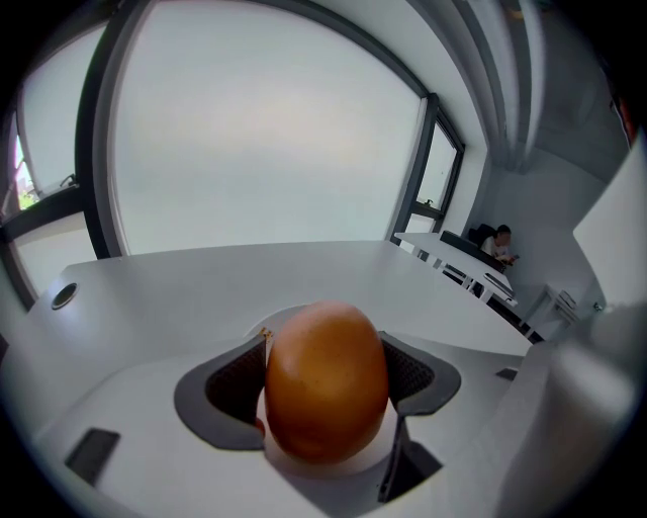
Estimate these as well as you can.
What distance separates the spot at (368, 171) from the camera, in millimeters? Approximately 799 mm.
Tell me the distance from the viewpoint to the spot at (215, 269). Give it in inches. The camera is 11.1 in from the spot at (215, 269).
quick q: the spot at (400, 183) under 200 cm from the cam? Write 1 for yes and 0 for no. 1
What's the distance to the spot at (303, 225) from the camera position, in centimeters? Around 76.4 cm.
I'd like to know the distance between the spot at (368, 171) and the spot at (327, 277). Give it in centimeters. Estimated: 76.8 cm.
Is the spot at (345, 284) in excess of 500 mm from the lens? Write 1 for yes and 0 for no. 0
